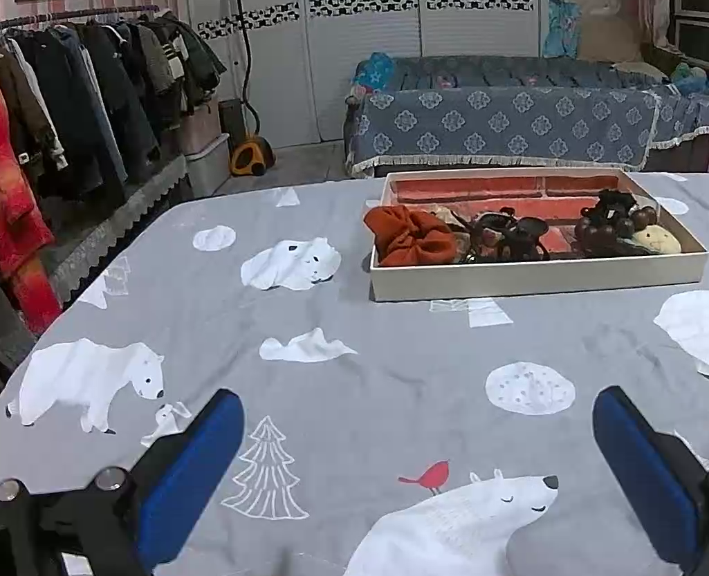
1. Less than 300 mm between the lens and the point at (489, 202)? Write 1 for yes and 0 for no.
0
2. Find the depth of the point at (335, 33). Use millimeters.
Roughly 3019 mm from the viewpoint.
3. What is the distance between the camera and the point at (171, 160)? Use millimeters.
2329 mm from the camera.
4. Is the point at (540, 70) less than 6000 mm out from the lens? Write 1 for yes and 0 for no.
1
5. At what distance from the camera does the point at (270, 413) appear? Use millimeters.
Around 286 mm.
